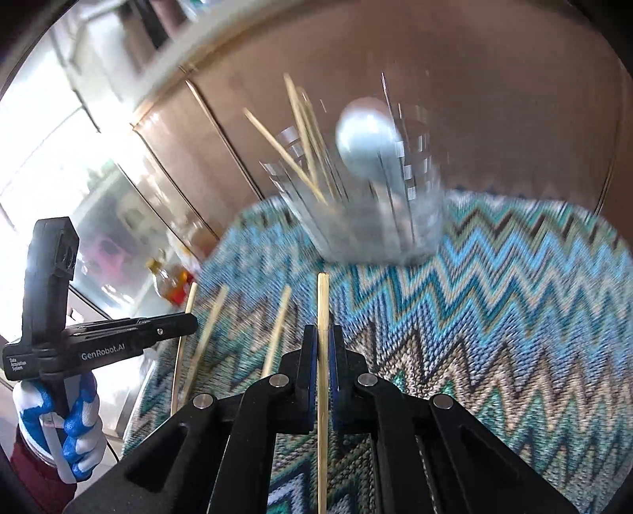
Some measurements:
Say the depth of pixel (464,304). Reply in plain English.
Along the camera's viewing axis, pixel (464,304) is 19.0 centimetres out.
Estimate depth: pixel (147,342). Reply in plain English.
The distance between the lens and pixel (147,342) is 13.3 centimetres.
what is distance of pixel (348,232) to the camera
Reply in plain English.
The distance between the lens and pixel (348,232) is 22.5 centimetres.
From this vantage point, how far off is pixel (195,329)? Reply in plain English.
From the lens, pixel (195,329) is about 19.1 centimetres away.
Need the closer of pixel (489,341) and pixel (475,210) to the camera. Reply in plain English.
When pixel (489,341) and pixel (475,210) are compared by distance to the camera, the closer is pixel (489,341).
